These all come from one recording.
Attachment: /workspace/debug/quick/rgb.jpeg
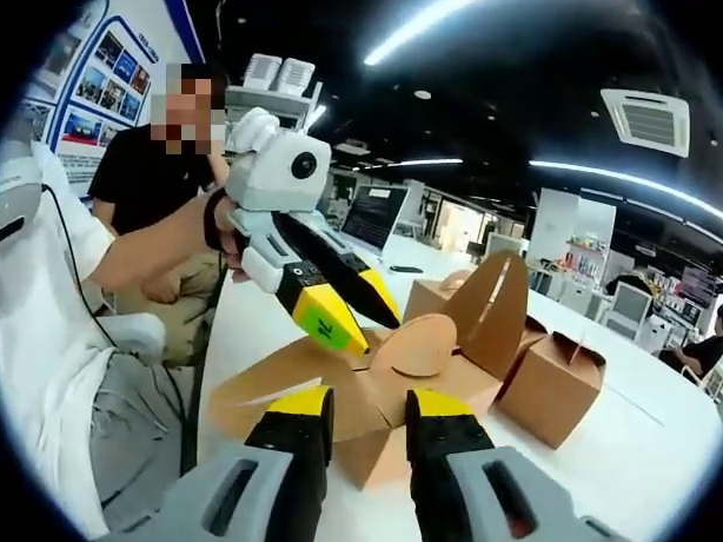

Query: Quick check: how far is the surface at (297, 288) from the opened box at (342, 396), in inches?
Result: 2.5 inches
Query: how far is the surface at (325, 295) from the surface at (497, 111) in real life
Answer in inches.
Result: 144.0 inches
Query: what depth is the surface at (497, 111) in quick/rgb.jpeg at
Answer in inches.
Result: 96.5 inches
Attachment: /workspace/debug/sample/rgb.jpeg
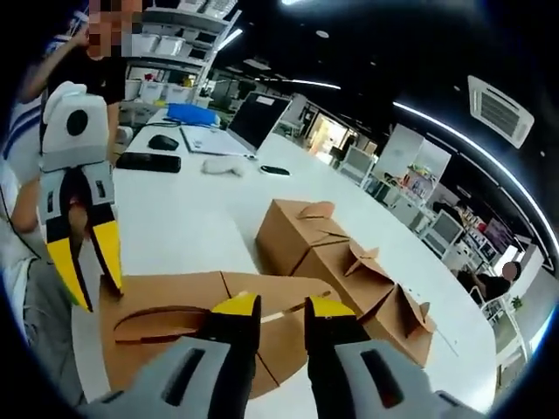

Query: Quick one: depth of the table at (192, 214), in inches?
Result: 11.3 inches
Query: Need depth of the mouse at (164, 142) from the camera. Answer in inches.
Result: 17.0 inches
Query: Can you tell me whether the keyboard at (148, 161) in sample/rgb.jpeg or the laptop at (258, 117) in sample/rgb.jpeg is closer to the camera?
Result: the keyboard
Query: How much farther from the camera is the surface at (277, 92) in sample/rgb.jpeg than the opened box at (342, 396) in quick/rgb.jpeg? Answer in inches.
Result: 188.9 inches
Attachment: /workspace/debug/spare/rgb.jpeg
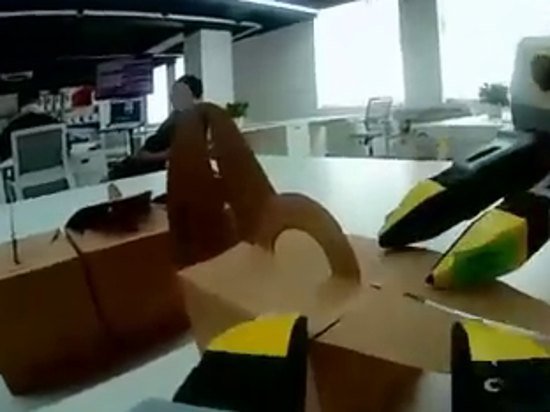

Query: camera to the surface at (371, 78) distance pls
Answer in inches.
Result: 188.6 inches
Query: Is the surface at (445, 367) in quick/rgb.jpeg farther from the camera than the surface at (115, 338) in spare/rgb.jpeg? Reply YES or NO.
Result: NO
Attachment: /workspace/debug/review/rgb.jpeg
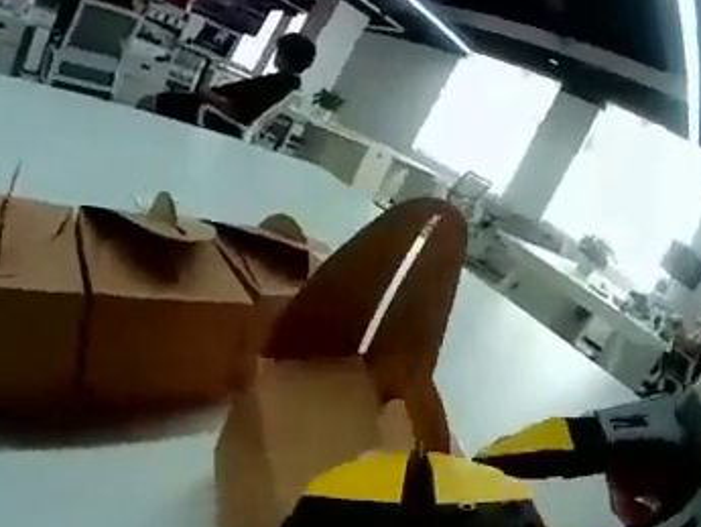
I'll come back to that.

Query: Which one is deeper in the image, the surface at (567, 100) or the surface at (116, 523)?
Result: the surface at (567, 100)
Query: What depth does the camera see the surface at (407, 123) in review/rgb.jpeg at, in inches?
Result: 210.4 inches
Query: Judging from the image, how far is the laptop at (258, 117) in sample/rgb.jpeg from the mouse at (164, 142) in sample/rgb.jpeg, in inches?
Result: 15.6 inches
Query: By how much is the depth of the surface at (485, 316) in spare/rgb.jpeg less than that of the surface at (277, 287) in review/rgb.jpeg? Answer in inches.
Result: 5.8 inches
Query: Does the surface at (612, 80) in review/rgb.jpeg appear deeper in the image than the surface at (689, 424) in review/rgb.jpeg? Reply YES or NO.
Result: YES
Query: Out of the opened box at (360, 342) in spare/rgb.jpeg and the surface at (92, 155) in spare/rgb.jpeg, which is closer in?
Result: the opened box at (360, 342) in spare/rgb.jpeg
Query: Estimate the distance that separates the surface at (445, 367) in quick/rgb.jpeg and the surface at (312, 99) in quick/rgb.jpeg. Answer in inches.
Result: 93.5 inches
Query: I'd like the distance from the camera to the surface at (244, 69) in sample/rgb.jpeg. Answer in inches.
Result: 171.4 inches
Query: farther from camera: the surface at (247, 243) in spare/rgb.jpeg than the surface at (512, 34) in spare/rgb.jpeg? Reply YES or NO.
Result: NO
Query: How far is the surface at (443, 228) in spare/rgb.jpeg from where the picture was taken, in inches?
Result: 7.6 inches
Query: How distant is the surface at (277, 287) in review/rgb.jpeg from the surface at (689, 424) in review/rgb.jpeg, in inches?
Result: 10.1 inches
